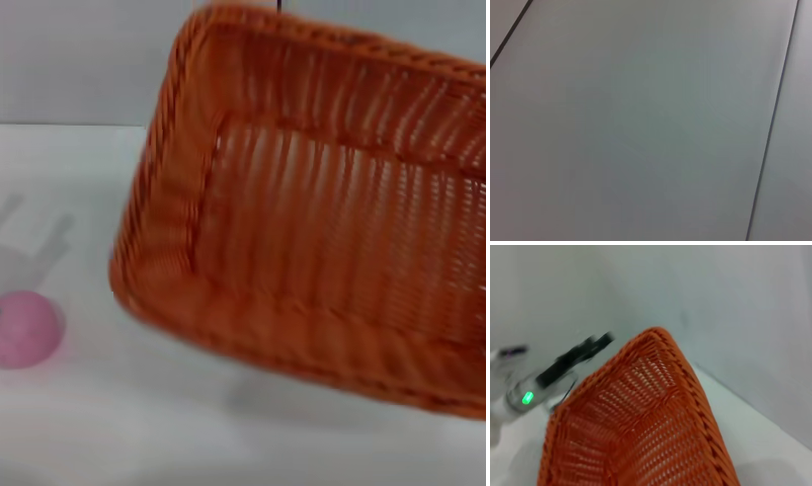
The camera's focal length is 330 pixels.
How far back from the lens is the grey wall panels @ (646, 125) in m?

0.404 meters.

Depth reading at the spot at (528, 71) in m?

0.352 meters.

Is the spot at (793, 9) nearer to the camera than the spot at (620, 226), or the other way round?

The spot at (620, 226).

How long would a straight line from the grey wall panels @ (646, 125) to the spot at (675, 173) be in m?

0.068 meters.

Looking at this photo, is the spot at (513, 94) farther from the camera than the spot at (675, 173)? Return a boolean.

False

